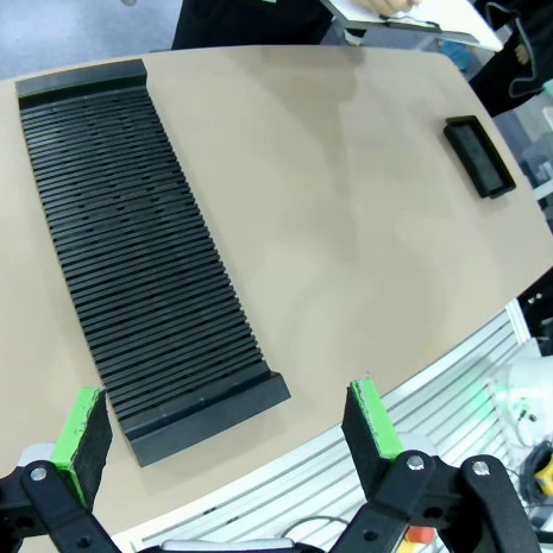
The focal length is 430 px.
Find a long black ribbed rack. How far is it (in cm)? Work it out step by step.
Pixel: (134, 244)
Opposite edges: (66, 281), (204, 219)
Size in pixels = √((204 - 66)² + (281 - 219)²) = 151 px
Real size ≈ 17.8 cm
Depth = focal length · real size / size in pixels = 430 · 17.8 / 151 = 50.7 cm
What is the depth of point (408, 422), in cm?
72.3
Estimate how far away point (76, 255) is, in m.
0.45
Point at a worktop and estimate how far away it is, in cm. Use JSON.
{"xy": [349, 221], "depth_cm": 62.3}
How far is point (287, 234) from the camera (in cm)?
57.7
